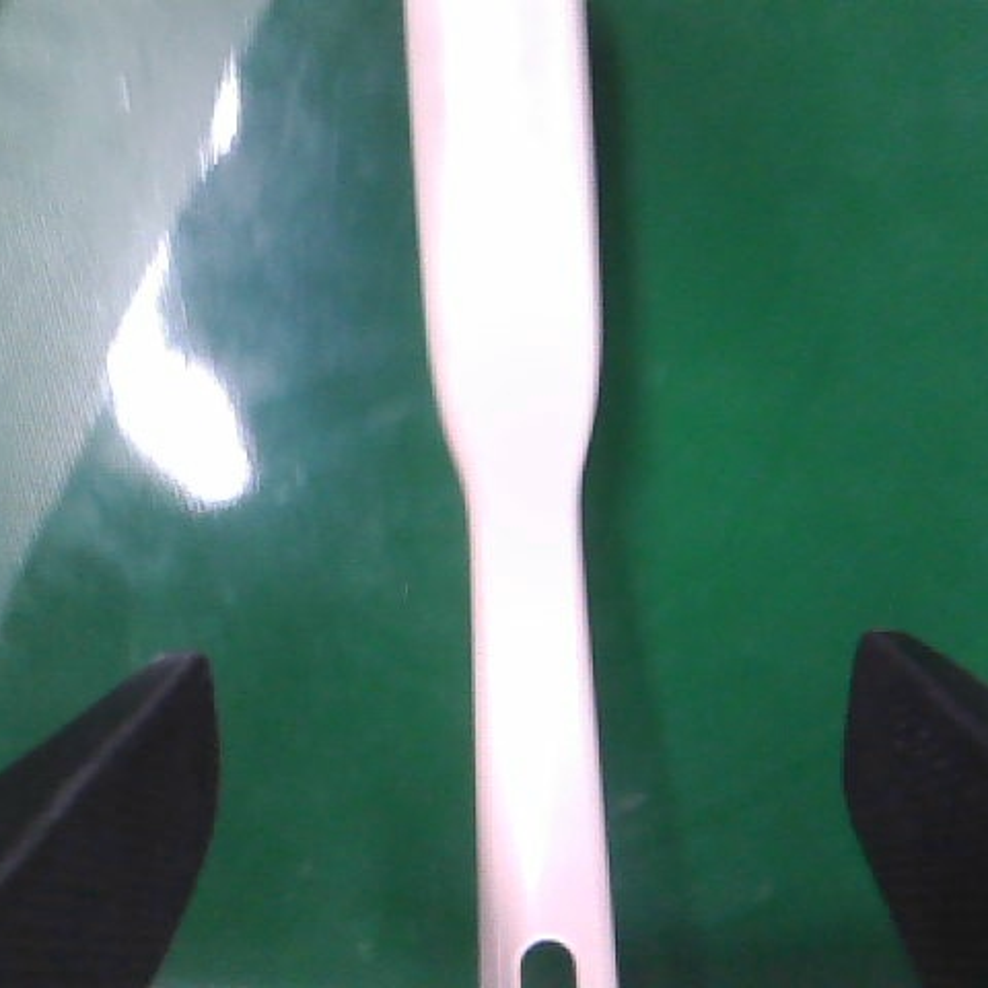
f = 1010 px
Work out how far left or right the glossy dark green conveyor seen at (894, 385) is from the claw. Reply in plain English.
10 cm right to line up with the glossy dark green conveyor seen at (894, 385).

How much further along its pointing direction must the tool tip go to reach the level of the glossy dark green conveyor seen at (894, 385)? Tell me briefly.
17 cm more.

